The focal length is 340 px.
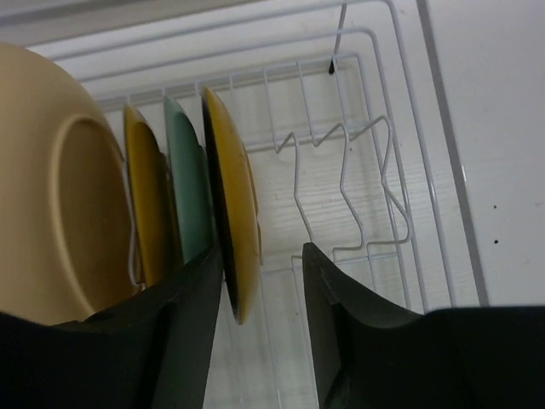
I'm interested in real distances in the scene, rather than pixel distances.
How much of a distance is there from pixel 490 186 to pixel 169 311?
0.983 ft

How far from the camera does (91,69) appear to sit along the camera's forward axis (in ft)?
1.032

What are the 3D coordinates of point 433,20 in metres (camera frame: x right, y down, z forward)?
(0.144, -0.169, 0.300)

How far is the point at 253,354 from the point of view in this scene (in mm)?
287

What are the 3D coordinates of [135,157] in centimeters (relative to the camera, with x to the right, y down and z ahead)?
(-6.5, -2.4, 15.8)

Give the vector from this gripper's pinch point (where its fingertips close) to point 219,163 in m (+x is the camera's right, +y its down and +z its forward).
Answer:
(-0.019, -0.039, 0.002)

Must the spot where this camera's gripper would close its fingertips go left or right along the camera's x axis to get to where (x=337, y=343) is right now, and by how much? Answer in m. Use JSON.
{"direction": "right", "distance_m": 0.017}

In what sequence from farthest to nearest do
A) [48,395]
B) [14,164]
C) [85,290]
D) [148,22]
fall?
[148,22], [85,290], [14,164], [48,395]

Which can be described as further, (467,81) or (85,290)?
(467,81)

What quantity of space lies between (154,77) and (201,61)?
0.046 metres

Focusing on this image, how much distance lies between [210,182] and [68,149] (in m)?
0.067

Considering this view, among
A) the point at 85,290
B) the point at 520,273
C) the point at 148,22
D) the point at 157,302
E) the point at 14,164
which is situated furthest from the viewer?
the point at 148,22

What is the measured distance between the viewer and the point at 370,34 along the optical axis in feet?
0.991

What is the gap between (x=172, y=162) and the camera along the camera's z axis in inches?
6.16

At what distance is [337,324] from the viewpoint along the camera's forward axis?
0.216 ft

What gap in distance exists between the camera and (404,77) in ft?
0.977

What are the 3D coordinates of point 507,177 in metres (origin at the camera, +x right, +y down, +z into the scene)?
(0.201, -0.025, 0.286)

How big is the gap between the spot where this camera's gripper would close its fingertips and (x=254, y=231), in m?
0.016

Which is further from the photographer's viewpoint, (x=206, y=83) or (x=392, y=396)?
(x=206, y=83)

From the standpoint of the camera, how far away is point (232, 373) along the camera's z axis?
0.287m

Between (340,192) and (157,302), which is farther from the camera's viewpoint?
(340,192)

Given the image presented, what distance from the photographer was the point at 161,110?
0.308m

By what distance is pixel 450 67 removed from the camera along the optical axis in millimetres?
296

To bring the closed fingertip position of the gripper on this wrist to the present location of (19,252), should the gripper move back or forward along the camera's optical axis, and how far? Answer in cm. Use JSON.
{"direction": "back", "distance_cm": 2.9}

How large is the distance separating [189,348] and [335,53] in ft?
0.945

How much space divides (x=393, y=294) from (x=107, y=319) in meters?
0.260

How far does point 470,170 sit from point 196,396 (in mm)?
286
